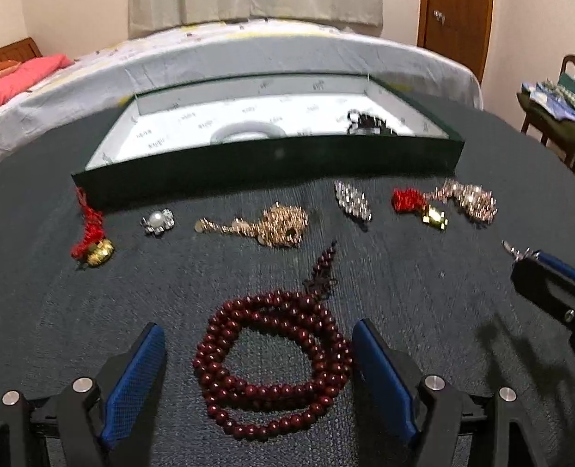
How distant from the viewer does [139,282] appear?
5.53 inches

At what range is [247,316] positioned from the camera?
122mm

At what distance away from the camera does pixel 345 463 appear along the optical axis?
3.21 inches

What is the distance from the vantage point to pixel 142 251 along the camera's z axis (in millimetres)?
156

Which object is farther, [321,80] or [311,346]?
[321,80]

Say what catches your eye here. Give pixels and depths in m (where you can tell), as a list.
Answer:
- pearl pin [158,221]: 0.168 m
- silver brooch [353,201]: 0.183 m
- gold chain [265,227]
- dark red bead necklace [274,367]
- red tassel charm [91,238]: 0.151 m

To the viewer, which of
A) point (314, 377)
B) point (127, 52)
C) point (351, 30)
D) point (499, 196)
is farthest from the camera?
point (351, 30)

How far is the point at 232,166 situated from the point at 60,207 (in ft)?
0.536

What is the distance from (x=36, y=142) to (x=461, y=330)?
0.666m

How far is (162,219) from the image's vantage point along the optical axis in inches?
6.66

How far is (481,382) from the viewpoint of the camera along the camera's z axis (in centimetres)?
10.2

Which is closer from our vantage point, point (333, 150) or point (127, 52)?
point (333, 150)

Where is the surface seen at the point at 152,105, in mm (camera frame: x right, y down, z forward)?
(-175, -175, 321)

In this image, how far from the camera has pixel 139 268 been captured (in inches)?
5.79

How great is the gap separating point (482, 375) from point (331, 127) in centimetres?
25.6

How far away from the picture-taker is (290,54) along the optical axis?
19.14 inches

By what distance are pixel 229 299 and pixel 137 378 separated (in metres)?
0.065

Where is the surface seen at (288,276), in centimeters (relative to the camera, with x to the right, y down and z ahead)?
(0.0, 2.2, 14.7)
